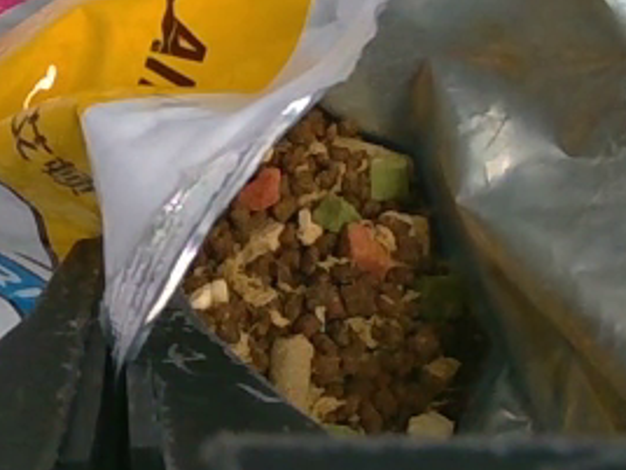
**Along the viewing direction, how far away is point <566, 47>? Report lengths in millimeters.**
263 millimetres

**camera to point <92, 73> longer than camera to point <545, 213>?**
nope

**Is the distance from the camera to point <494, 108> smaller than the distance from the camera to point <43, 127>?**
nope

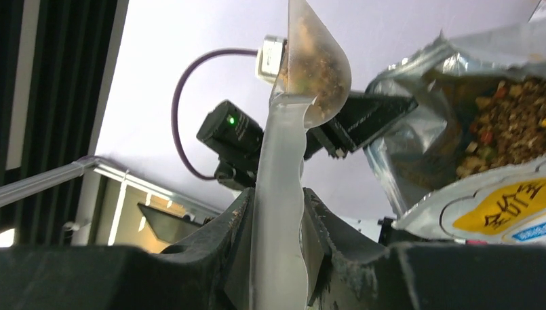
**Along the viewing direction, how far away is point <395, 134>? Report lengths in millimeters.**
314 millimetres

**camera to point <545, 130> longer than camera to point <53, 219>?**
nope

**Is the distance from the camera to point <134, 239> smaller than the distance from the camera to point <202, 137>?**
nope

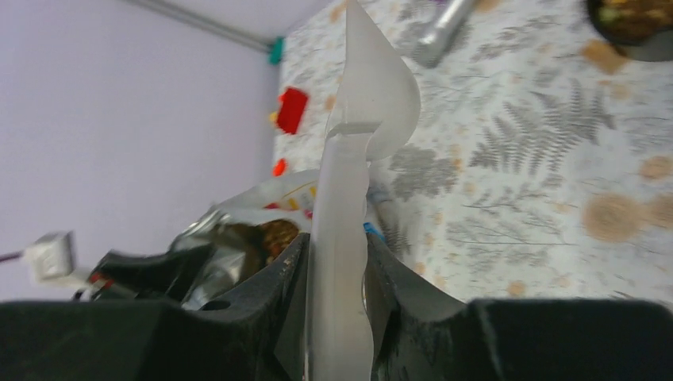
**Along the viewing direction, how far away is point <57, 241>? Report lengths in millimeters.**
351 millimetres

**camera to point <370, 252> longer than camera to point <304, 191>?**
nope

**Is the distance from the camera to point <109, 267> smaller than the distance from the camera to point <240, 143>?**
yep

